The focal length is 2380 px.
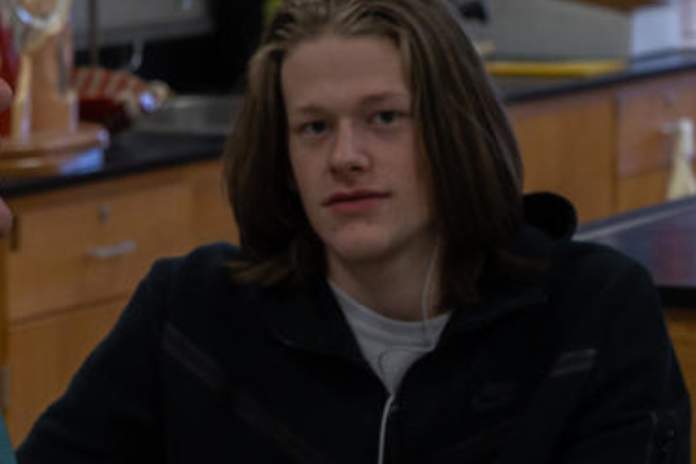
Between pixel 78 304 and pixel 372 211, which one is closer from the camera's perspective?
pixel 372 211

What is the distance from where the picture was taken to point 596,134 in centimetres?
527

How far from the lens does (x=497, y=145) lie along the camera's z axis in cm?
216

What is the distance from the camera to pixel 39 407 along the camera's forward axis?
3820 mm

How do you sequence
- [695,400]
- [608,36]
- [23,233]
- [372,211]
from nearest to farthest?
1. [372,211]
2. [695,400]
3. [23,233]
4. [608,36]

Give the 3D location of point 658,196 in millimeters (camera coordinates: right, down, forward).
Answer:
(722, -83, 5584)

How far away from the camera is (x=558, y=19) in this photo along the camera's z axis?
5.74 m

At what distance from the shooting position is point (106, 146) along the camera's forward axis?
411cm

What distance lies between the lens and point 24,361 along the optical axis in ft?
12.4

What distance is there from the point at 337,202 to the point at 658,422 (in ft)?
1.13

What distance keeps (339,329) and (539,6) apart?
3.75 m

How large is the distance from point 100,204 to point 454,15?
5.86 ft

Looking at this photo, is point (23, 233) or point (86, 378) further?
point (23, 233)

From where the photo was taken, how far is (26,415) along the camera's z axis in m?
3.79

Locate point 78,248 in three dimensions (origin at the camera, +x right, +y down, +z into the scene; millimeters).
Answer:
(-440, 27, 3874)

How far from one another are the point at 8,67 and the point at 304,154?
1.78m

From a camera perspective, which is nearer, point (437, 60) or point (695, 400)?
point (437, 60)

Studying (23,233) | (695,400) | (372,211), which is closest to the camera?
(372,211)

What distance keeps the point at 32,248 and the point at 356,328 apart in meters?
1.71

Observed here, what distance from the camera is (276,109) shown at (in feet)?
7.26

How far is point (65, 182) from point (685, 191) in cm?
199

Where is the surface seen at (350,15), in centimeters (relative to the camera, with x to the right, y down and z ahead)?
(0, -20, 217)

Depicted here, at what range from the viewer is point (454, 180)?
212 cm
